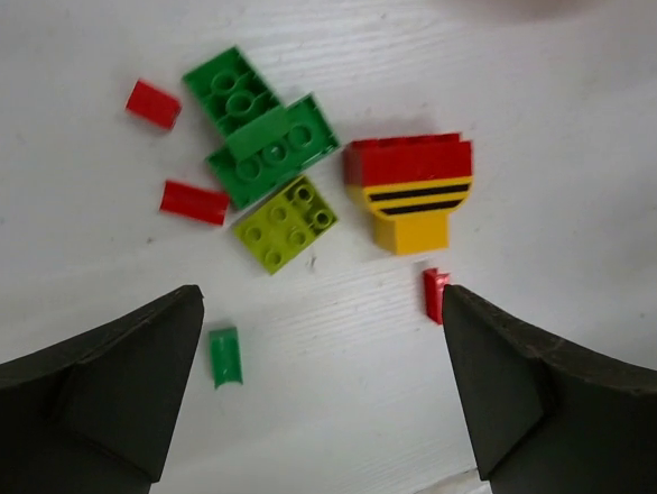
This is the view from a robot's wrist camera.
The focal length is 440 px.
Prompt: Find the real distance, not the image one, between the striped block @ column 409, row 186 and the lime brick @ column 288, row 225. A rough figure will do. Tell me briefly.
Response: Just about 0.07 metres.

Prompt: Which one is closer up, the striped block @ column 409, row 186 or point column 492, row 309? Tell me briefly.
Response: Point column 492, row 309, by the look of it.

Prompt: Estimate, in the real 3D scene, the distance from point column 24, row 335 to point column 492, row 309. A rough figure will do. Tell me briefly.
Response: Somewhere around 0.23 metres.

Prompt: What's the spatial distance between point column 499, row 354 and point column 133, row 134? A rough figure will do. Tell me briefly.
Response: I get 0.20 metres.

